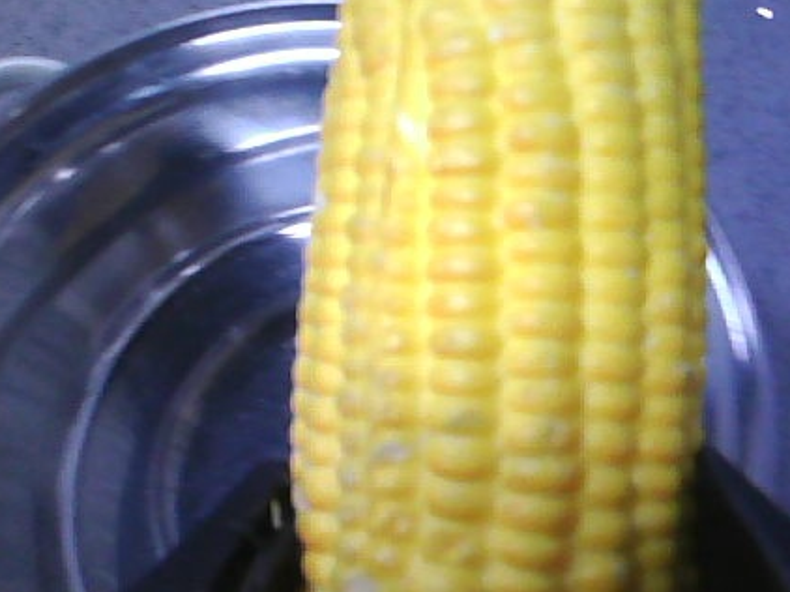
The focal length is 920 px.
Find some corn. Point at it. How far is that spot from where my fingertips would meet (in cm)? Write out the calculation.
Where the fingertips would meet: pixel (491, 523), depth: about 11.7 cm
Corn: pixel (497, 431), depth: about 8.1 cm
Ahead = object depth - fingertip depth = 8.1 - 11.7 = -3.6 cm
Right of the fingertips: about 0.0 cm
Down from the fingertips: about -1.8 cm
Straight-line distance = sqrt(ahead^2 + right^2 + down^2) = sqrt((-3.6)^2 + 0.0^2 + (-1.8)^2) = 4.0 cm
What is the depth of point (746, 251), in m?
0.392
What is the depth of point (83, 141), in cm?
28.0
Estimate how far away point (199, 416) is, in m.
0.334
